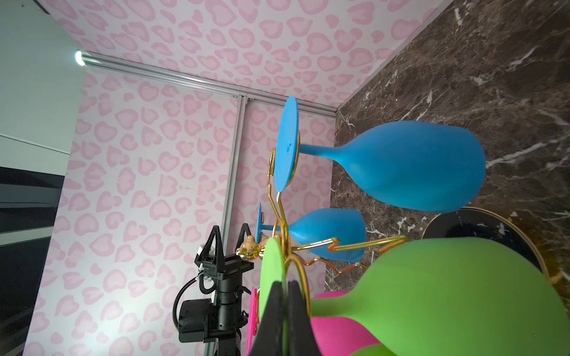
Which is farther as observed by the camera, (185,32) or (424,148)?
(185,32)

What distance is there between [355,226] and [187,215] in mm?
641

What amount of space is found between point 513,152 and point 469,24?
22.3cm

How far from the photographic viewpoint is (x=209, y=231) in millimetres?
750

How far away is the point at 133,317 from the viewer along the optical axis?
2.217ft

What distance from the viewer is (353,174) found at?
0.614 ft

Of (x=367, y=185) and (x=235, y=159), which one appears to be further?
(x=235, y=159)

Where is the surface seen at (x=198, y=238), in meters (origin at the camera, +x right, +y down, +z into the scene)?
(-0.314, 0.208, 0.740)

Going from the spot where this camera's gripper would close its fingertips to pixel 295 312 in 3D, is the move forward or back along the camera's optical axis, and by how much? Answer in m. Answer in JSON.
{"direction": "back", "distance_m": 0.023}

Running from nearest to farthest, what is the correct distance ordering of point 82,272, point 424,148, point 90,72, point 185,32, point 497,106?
point 424,148, point 497,106, point 185,32, point 82,272, point 90,72

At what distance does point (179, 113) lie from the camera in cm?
76.8

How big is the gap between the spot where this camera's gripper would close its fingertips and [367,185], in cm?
12.8

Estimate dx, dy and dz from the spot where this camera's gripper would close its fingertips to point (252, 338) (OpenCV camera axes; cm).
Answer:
(-3.6, 13.0, 14.7)

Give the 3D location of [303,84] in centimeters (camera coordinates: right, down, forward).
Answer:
(7.4, -32.7, 74.0)

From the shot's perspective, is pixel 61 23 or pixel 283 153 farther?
pixel 61 23

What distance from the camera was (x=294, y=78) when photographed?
0.71m

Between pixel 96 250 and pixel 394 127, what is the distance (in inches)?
36.44

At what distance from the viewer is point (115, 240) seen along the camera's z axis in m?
0.69

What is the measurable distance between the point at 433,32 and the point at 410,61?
59 mm

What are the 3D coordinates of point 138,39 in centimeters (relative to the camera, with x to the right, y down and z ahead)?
(-45.2, -40.9, 62.2)

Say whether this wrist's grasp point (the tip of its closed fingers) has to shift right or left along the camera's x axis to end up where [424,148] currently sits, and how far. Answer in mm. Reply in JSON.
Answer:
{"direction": "right", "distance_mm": 117}

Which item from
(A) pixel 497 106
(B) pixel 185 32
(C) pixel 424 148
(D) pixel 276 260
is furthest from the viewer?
(B) pixel 185 32

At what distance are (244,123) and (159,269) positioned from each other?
593mm

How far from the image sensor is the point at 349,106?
0.72 m

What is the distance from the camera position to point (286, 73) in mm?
689

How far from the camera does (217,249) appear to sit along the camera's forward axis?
412mm

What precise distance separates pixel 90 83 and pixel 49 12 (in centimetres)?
19.8
